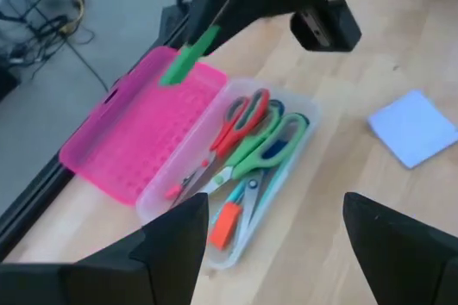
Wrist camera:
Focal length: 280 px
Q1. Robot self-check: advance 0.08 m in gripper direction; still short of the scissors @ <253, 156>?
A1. yes

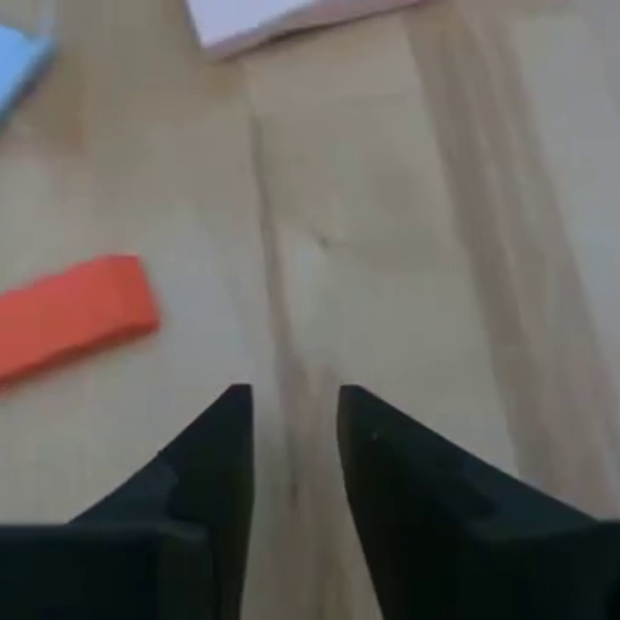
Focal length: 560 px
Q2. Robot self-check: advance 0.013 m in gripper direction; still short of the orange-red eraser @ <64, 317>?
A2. yes

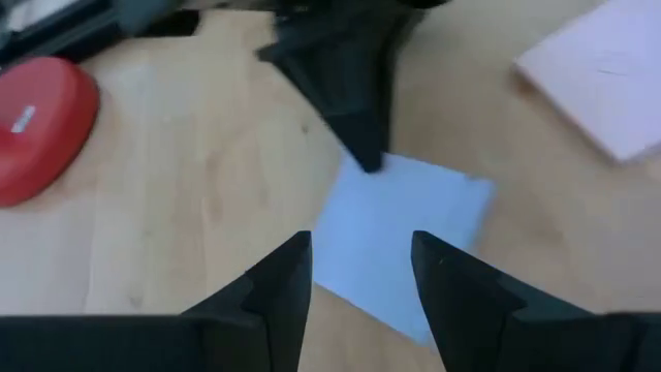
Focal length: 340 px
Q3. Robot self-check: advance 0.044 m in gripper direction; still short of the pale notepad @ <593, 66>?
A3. yes

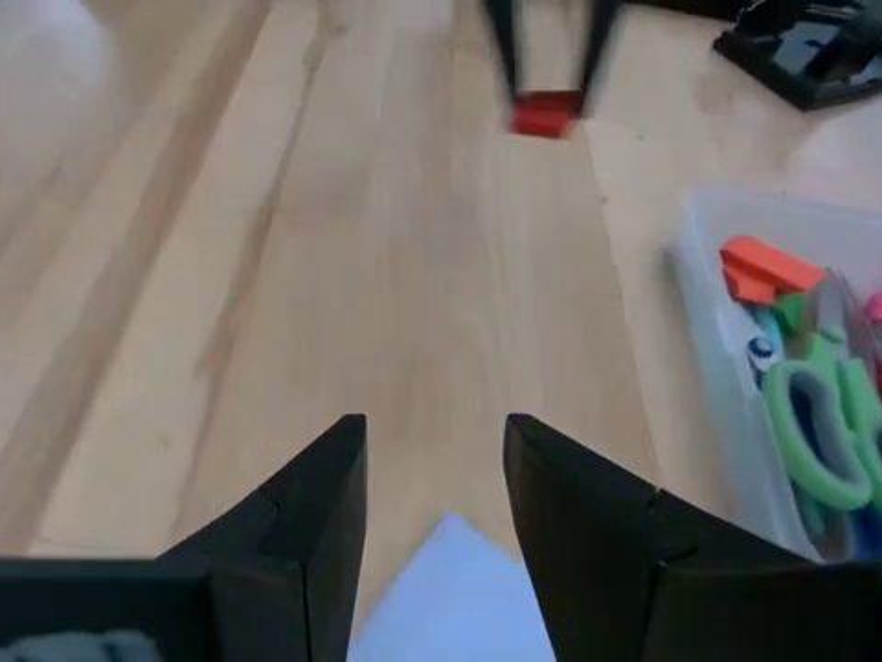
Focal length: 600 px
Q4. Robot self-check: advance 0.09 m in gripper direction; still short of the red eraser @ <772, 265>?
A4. yes

